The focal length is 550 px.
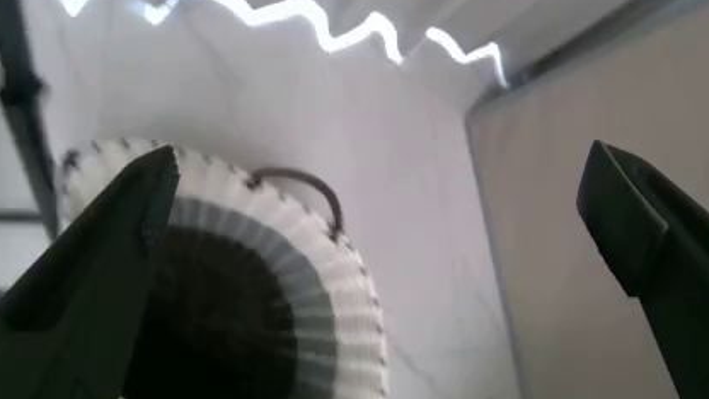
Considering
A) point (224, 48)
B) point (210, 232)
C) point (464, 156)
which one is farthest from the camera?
point (464, 156)

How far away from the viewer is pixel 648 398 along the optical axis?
113.7 centimetres

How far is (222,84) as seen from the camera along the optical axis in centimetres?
123.0

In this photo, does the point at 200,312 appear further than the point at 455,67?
No

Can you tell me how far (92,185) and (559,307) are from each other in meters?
1.048

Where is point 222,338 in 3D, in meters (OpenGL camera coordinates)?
(-0.250, -0.260, -1.044)

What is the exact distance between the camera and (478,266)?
56.23 inches

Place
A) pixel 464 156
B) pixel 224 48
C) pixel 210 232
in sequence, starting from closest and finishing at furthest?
pixel 210 232, pixel 224 48, pixel 464 156

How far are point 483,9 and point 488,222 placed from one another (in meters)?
0.544

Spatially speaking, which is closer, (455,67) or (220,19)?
(220,19)

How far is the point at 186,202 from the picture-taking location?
843 mm

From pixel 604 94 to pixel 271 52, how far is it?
0.760 m

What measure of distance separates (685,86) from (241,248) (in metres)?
0.903

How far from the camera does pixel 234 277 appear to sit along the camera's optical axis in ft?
3.427

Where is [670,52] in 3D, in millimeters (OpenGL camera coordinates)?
(626, 293, -1093)

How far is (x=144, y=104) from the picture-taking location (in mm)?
1140

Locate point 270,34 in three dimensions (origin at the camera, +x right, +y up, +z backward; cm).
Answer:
(-20.5, 39.8, -131.2)

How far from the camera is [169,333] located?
101.5 centimetres

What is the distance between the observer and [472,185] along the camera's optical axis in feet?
4.878

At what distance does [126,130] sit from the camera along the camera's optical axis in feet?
3.653

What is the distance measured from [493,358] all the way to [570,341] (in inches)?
7.55

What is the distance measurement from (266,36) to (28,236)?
2.225 feet

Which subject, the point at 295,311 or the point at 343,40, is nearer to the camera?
the point at 295,311
